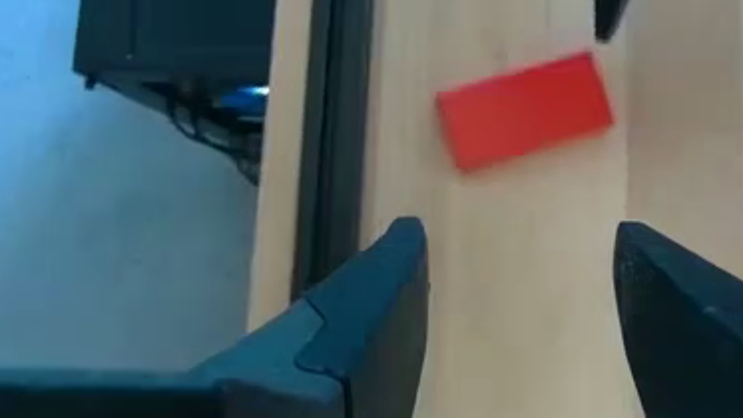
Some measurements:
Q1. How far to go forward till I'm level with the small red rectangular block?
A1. 12.7 cm

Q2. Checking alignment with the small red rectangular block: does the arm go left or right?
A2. right

